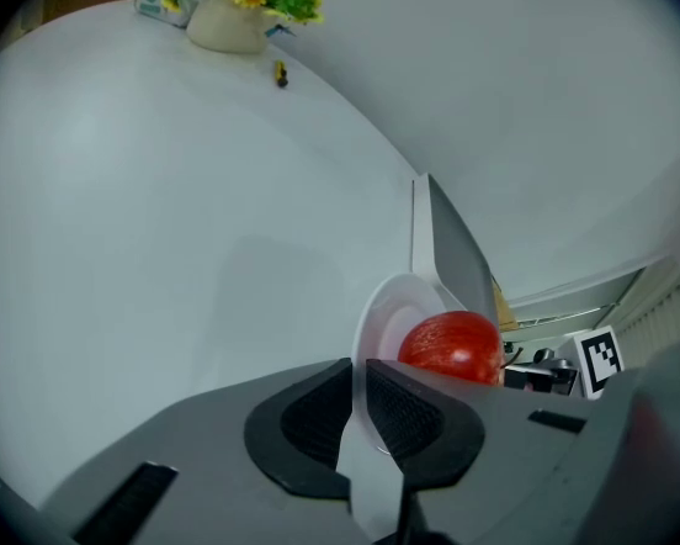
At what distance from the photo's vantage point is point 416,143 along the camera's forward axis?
42.5cm

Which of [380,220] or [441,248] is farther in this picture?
[441,248]

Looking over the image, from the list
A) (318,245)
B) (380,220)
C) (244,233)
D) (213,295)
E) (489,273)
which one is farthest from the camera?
(489,273)

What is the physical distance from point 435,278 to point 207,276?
21.0 cm

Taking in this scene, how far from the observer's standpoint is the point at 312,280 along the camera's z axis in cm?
13.8

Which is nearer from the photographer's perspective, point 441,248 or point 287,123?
point 287,123

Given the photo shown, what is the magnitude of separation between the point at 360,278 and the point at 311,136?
0.17m

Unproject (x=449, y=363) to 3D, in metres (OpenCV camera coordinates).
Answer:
(0.071, 0.060, 0.103)

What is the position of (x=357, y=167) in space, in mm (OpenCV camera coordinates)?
(22, -137, 222)

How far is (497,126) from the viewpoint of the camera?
30.8 cm

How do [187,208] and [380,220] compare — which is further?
[380,220]

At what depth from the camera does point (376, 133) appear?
306 mm

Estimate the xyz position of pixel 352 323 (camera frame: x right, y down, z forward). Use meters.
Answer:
(0.010, 0.042, 0.149)

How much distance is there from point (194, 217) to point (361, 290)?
0.451ft

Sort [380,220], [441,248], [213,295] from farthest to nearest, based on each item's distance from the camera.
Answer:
[441,248], [380,220], [213,295]

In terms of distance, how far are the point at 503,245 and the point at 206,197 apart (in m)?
1.00

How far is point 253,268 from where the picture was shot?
0.372ft

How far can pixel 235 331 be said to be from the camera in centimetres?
9.5

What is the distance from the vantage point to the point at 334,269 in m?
0.15

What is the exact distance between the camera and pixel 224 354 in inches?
3.41

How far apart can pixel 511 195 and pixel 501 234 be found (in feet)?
0.70

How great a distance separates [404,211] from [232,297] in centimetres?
25.5

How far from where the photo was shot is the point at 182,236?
9.0 centimetres
